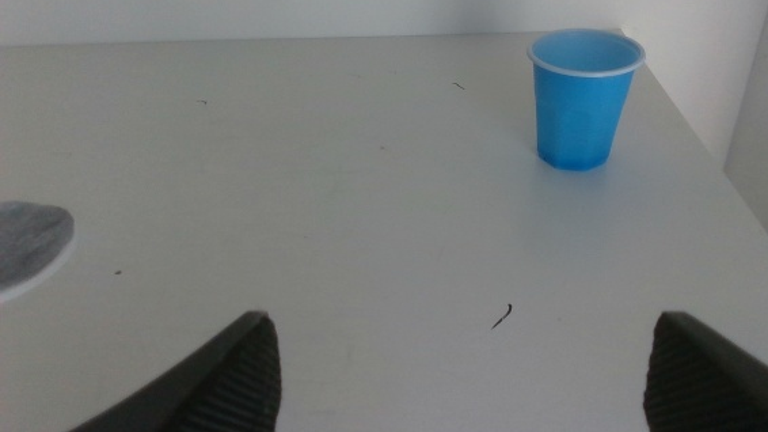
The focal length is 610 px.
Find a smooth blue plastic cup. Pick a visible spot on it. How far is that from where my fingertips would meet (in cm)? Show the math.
Where the fingertips would meet: pixel (468, 351), depth ≈ 11.9 cm
Smooth blue plastic cup: pixel (584, 97), depth ≈ 37.9 cm
Forward = object depth - fingertip depth = 37.9 - 11.9 = 26.0 cm
Right of the fingertips ≈ 8.6 cm
Down from the fingertips ≈ -8.7 cm
Distance = √(forward² + right² + down²) = √(26.0² + 8.6² + (-8.7)²) = 28.7 cm
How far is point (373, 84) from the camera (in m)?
0.544
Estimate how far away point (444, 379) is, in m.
0.284
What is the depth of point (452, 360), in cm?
29.3
